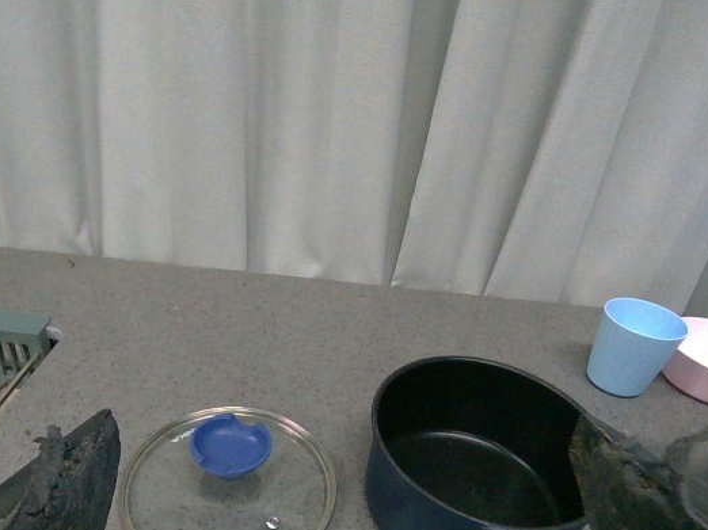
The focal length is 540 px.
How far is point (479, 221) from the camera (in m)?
0.679
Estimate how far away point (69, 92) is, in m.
0.643
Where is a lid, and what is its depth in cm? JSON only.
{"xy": [220, 522], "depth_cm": 40.1}
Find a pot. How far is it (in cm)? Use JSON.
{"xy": [474, 495], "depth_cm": 43.3}
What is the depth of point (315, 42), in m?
0.579
